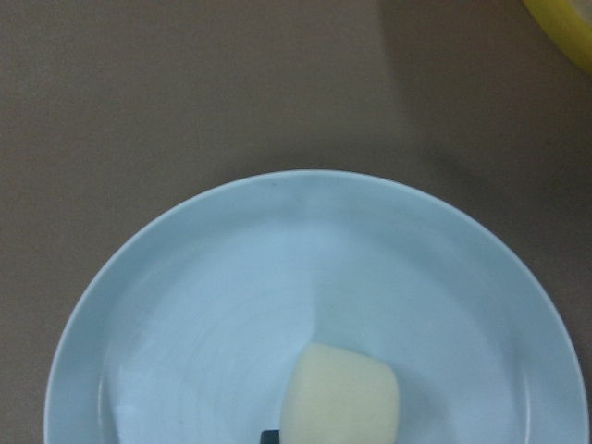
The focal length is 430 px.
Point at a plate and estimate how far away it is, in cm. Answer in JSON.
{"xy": [186, 335], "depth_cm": 16.1}
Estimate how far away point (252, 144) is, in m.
0.16
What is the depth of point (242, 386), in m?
0.16
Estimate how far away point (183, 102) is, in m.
0.16
